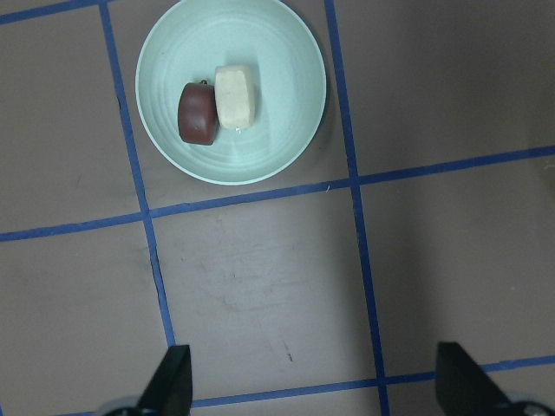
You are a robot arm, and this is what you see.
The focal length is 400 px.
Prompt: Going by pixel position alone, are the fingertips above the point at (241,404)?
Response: Yes.

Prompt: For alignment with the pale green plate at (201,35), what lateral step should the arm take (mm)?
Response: 97 millimeters to the left.

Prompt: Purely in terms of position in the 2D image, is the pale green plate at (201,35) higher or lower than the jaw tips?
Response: Higher.

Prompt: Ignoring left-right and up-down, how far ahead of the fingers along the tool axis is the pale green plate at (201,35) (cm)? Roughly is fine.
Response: Around 29 centimeters.

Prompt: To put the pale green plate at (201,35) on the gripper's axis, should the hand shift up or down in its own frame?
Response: Up.

